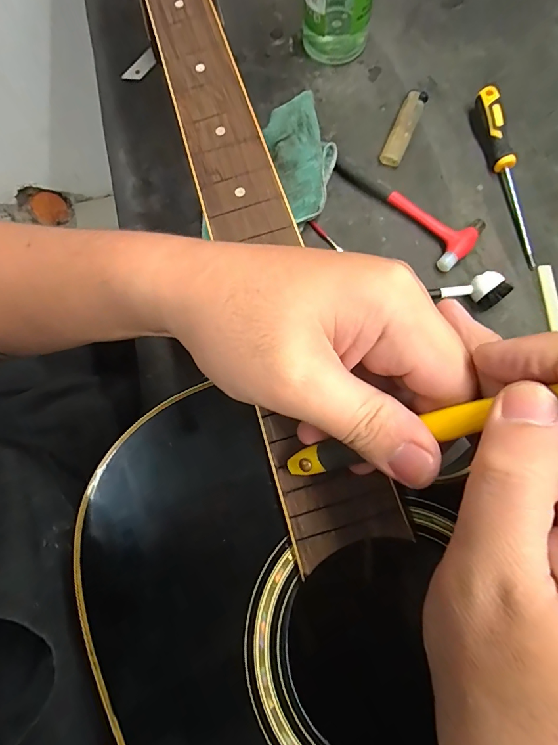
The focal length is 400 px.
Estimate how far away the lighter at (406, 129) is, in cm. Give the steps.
Edges: (420, 91), (387, 166)
Physical size across the view ≈ 7.8 cm
Size in pixels = sqrt((420 - 387)^2 + (166 - 91)^2) = 82 px
Distance from the camera = focal length * physical size / size in pixels = 400 * 7.8 / 82 = 38.0 cm
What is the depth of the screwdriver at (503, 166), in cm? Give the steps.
Edges: (484, 86), (532, 270)
Physical size across the view ≈ 16.9 cm
Size in pixels = sqrt((532 - 484)^2 + (270 - 86)^2) = 190 px
Distance from the camera = focal length * physical size / size in pixels = 400 * 16.9 / 190 = 35.6 cm
